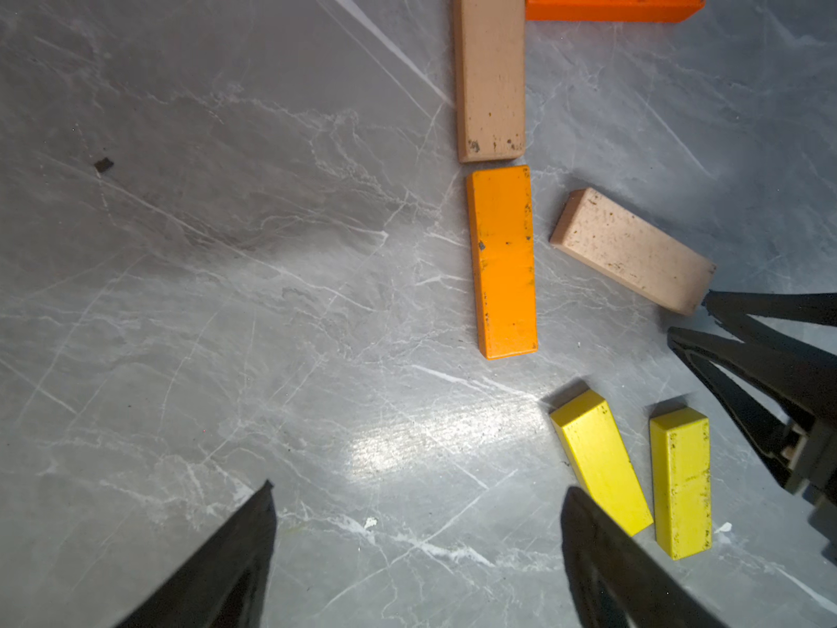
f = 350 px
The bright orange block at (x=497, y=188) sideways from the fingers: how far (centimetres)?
right by 3.5
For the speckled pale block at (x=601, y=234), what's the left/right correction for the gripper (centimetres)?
right by 9.0
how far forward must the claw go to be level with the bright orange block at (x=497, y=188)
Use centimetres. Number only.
10.8
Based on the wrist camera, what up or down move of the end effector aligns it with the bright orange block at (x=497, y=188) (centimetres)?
up by 6.1
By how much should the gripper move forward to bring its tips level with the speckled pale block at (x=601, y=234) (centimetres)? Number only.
11.0
